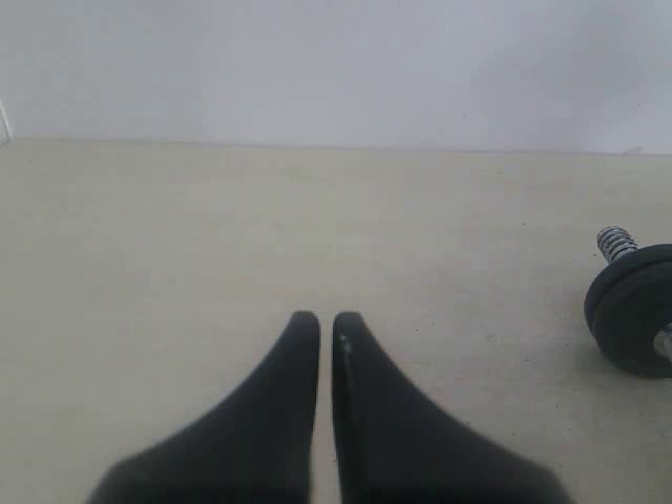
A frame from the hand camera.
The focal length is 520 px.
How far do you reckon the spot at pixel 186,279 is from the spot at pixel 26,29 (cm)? 36.0cm
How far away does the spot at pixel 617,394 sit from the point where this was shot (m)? 0.325m
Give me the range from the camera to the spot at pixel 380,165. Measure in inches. 23.7in
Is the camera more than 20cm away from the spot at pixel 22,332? Yes
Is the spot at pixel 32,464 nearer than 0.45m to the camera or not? Yes
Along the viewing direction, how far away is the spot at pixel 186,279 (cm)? 41.6cm
